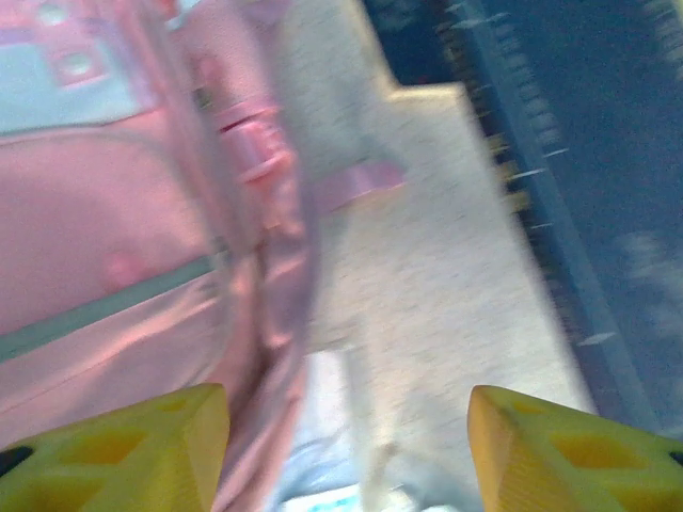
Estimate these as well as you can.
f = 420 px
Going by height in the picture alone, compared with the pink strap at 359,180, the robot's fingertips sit lower.
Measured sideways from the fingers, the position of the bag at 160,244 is 9 centimeters left.
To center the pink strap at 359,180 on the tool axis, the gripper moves 1 centimeter right and 3 centimeters down.
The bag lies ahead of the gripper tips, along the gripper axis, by 11 centimeters.
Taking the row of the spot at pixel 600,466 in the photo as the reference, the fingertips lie above it.
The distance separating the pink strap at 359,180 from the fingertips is 27 centimeters.
